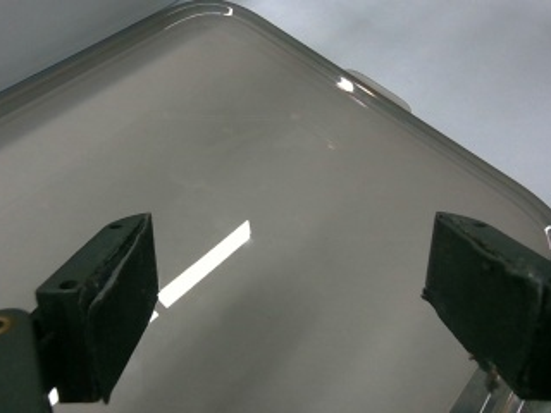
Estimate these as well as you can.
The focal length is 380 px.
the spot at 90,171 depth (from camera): 15.8 cm
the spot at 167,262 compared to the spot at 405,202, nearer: The spot at 167,262
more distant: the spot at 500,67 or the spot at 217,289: The spot at 500,67
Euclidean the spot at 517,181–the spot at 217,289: 15.2 cm
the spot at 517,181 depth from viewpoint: 18.4 cm
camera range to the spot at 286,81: 19.9 cm
